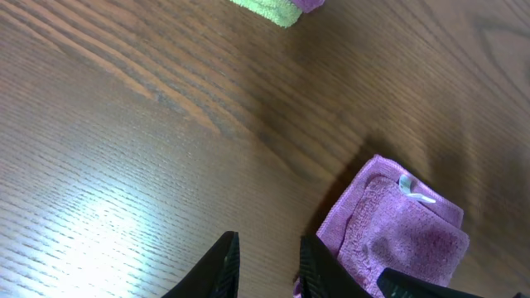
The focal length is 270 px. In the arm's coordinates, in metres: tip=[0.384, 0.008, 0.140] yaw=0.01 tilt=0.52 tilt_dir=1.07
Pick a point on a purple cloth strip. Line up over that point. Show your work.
Purple cloth strip: at (383, 231)
Spot straight below the gripper: (220, 186)
Gap right in the image ≈ 0.153 m
Gap up in the image ≈ -0.045 m
Image right, in the arm's axes = (cos(yaw), sin(yaw)) = (cos(0.01), sin(0.01)) = (1.000, 0.010)
Image up, in the arm's axes = (-sin(yaw), cos(yaw)) = (-0.010, 1.000)
Move = gap right * image right + gap up * image up = 0.153 * (1.000, 0.010) + (-0.045) * (-0.010, 1.000) = (0.153, -0.043) m
New position = tip + move = (0.384, 0.008) + (0.153, -0.043) = (0.537, -0.035) m
Distance to move = sqrt(0.153^2 + (-0.043)^2) = 0.159 m
Already lined up (within 0.02 m)? 0.159 >= 0.02, so no
